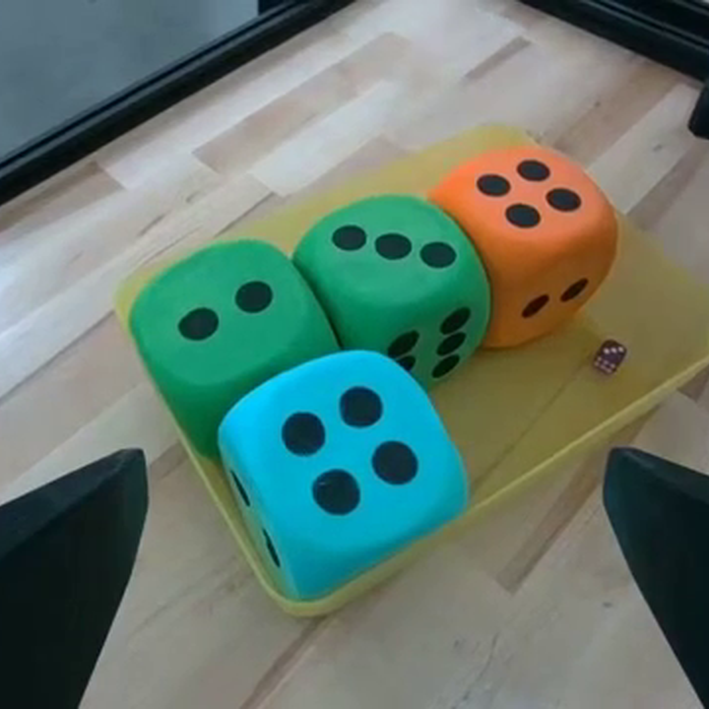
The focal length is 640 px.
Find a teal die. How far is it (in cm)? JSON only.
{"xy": [337, 463], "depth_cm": 23.6}
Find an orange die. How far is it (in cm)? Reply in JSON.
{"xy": [530, 235], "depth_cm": 30.6}
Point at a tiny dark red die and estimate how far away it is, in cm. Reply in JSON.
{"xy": [607, 355], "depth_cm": 35.5}
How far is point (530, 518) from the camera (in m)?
0.315
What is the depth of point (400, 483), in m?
0.235
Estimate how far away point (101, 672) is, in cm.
28.0
